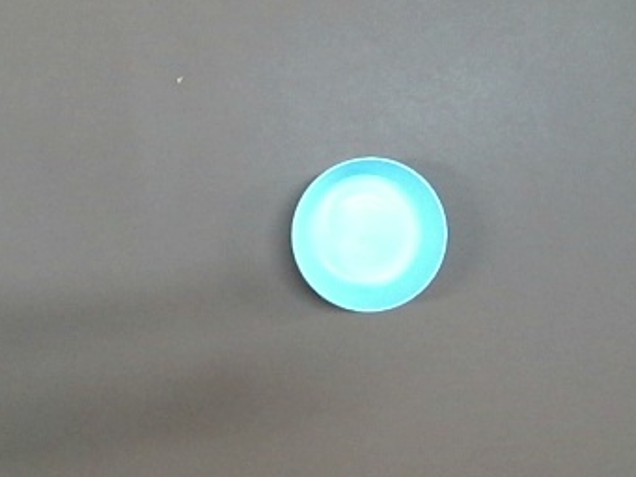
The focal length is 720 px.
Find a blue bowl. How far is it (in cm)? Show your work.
Location: (368, 224)
Edge pixels: (300, 269), (438, 200)
Size in the image = √((438 - 300)² + (269 - 200)²) = 154 px
Actual size ≈ 12.1 cm
Distance = focal length · actual size / size in the image = 720 · 12.1 / 154 = 56.6 cm
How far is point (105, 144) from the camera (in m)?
0.594
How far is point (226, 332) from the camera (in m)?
0.609
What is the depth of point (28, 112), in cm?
59.2
